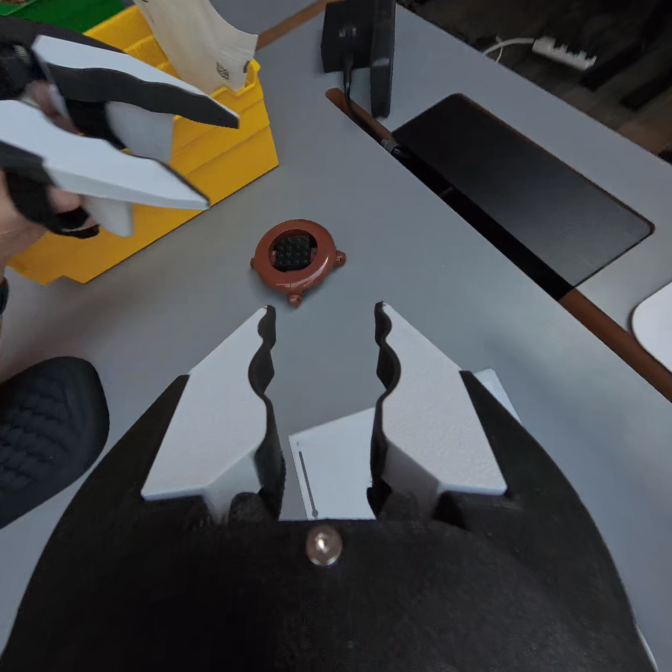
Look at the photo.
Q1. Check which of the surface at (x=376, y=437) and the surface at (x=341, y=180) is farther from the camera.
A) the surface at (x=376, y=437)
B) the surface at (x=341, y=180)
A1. B) the surface at (x=341, y=180)

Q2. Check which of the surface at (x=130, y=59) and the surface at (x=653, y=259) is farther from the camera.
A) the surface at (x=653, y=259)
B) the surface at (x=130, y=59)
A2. A) the surface at (x=653, y=259)

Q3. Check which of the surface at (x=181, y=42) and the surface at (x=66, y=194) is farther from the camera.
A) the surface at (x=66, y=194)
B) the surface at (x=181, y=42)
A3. B) the surface at (x=181, y=42)

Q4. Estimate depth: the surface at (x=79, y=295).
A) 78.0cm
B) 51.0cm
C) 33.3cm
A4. C) 33.3cm

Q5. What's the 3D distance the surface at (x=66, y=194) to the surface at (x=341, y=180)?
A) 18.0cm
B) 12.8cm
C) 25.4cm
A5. C) 25.4cm

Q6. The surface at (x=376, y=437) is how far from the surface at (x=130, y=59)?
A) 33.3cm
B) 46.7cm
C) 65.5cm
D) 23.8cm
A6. D) 23.8cm

